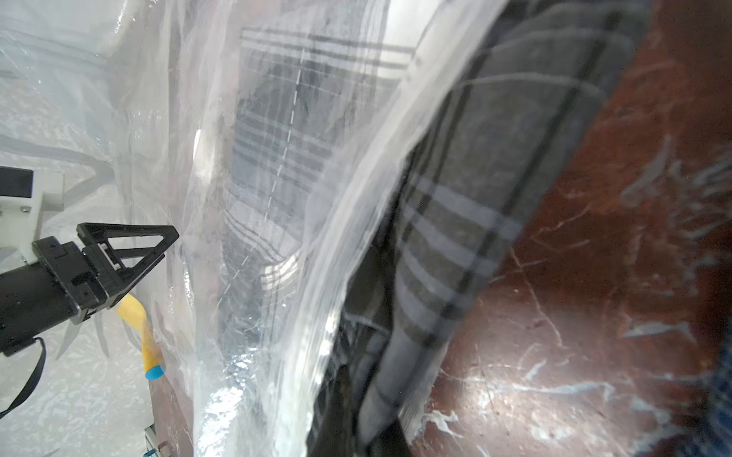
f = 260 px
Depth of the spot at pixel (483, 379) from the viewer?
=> approx. 12.4 cm
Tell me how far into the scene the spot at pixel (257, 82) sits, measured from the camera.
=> approx. 18.3 cm
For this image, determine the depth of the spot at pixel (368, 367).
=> approx. 8.8 cm
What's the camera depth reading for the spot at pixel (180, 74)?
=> approx. 29.7 cm
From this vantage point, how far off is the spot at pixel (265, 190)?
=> approx. 18.5 cm
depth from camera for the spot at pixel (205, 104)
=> approx. 25.9 cm
